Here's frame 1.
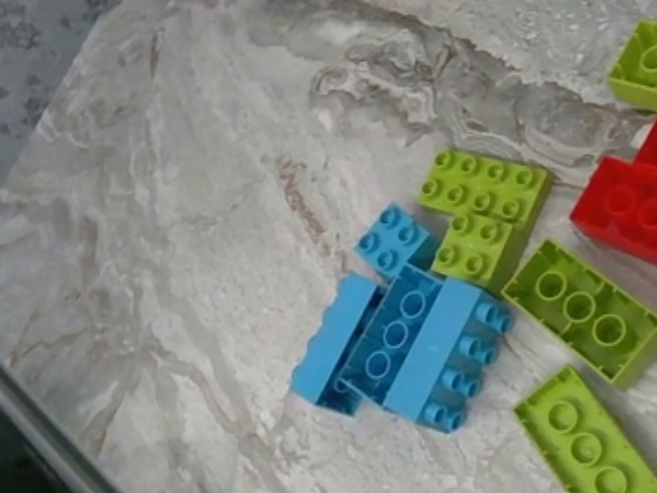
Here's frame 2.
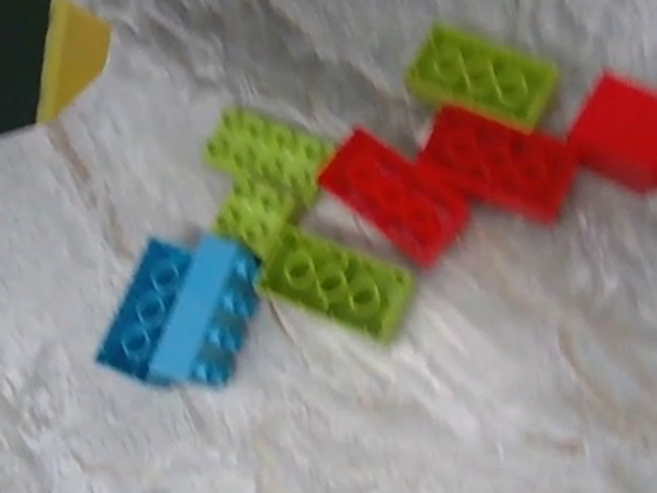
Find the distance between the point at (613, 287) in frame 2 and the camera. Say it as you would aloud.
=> Thirty centimetres
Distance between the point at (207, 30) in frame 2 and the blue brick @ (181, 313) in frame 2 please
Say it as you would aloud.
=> Seventeen centimetres
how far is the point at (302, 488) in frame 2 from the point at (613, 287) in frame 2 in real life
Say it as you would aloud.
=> Sixteen centimetres
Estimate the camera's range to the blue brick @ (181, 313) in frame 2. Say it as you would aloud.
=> Thirty-two centimetres
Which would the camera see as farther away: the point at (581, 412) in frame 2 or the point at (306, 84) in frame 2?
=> The point at (306, 84) in frame 2
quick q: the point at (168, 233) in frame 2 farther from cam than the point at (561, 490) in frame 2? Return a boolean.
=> True
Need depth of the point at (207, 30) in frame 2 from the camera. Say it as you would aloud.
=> Forty centimetres
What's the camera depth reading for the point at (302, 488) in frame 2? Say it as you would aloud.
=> Thirty-one centimetres
